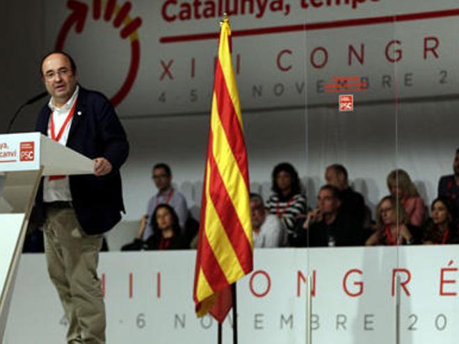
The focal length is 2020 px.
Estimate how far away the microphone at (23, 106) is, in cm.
792.2
